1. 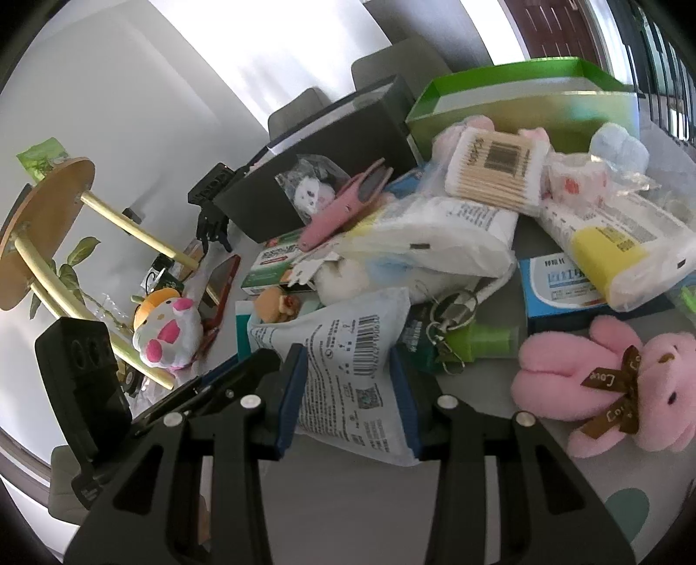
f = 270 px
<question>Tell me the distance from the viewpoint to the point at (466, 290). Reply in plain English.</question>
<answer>From the lens, the point at (466, 290) is about 5.7 inches away.</answer>
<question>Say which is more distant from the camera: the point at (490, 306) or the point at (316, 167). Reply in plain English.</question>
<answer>In this photo, of the point at (490, 306) and the point at (316, 167), the more distant one is the point at (316, 167).</answer>
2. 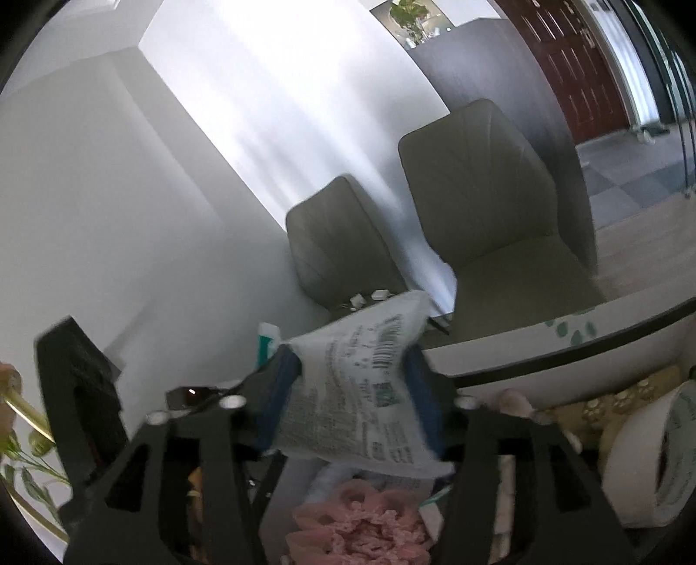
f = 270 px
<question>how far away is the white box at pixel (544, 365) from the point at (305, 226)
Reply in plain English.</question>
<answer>The segment joining the point at (305, 226) and the white box at pixel (544, 365) has a length of 40.4 inches.</answer>
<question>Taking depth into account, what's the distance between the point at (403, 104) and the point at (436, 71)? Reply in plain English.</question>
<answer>Going straight from the point at (403, 104) to the point at (436, 71) covers 6.5 inches.</answer>
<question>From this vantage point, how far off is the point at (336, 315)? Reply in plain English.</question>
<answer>From where the picture was taken, the point at (336, 315) is about 44.4 inches away.</answer>
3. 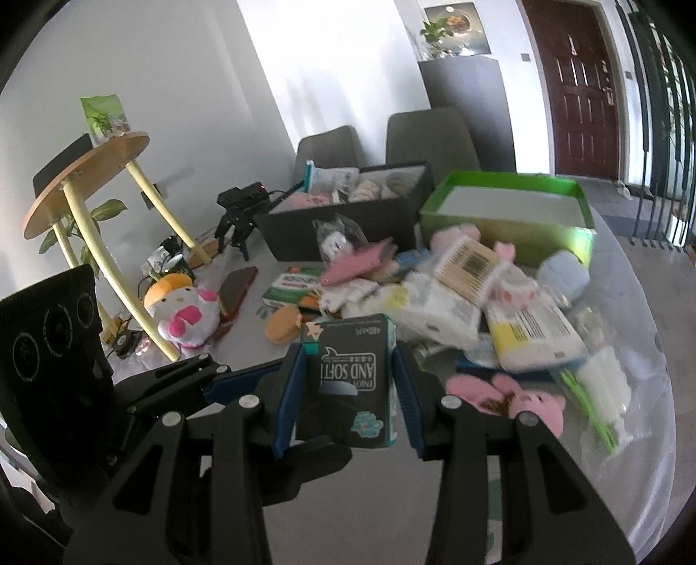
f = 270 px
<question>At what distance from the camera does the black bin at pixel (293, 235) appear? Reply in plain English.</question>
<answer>The z-distance from the camera to the black bin at pixel (293, 235) is 19.3 inches.</answer>
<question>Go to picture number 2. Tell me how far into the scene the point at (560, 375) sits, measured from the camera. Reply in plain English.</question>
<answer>The distance from the camera to the point at (560, 375) comes out to 4.3 inches.</answer>
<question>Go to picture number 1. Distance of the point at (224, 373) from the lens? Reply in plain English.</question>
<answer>The estimated depth of the point at (224, 373) from the camera is 5.3 inches.</answer>
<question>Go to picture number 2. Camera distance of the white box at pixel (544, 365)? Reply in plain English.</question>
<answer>The depth of the white box at pixel (544, 365) is 4.6 inches.</answer>
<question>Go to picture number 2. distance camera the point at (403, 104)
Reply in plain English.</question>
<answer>The depth of the point at (403, 104) is 28.4 inches.</answer>
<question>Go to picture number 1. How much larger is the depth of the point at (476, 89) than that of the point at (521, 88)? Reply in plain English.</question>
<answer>Depth-wise, the point at (476, 89) exceeds the point at (521, 88) by 2.3 inches.</answer>
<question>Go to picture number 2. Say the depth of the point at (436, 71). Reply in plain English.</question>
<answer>The point at (436, 71) lies at roughly 24.1 inches from the camera.</answer>
